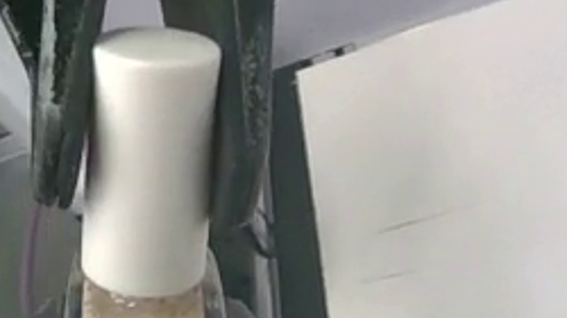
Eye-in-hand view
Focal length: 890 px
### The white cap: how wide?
1.4 cm

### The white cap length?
3.3 cm

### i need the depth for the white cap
10.7 cm

